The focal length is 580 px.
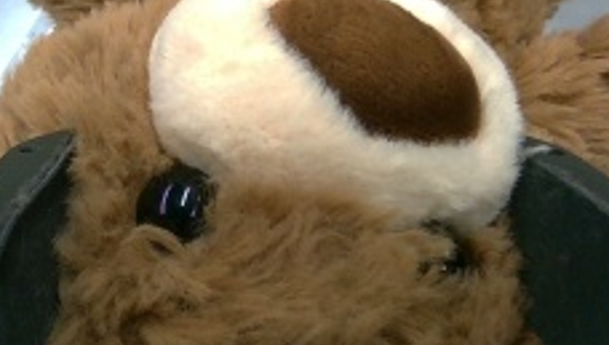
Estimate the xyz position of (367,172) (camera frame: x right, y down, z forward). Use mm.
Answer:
(9, 0, 86)

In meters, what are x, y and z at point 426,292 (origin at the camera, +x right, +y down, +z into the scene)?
(0.017, 0.017, 0.087)

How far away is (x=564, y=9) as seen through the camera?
23.5cm

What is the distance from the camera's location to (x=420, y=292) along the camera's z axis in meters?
0.086

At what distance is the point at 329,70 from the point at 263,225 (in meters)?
0.025

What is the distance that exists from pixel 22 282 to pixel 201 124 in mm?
33

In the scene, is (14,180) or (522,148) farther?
(522,148)

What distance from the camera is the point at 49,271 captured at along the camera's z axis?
0.259ft

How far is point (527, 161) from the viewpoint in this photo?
96mm

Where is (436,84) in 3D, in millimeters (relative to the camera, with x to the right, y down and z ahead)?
(19, -13, 88)

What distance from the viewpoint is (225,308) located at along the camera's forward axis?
81 mm

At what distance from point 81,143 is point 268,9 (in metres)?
0.037

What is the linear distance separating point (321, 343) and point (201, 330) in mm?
17

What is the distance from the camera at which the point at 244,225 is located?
8.5 cm

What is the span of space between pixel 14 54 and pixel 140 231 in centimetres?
20.9

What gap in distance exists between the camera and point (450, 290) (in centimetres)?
8.9

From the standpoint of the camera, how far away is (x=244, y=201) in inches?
3.37

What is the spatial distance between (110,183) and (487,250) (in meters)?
0.059

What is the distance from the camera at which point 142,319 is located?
8.2cm
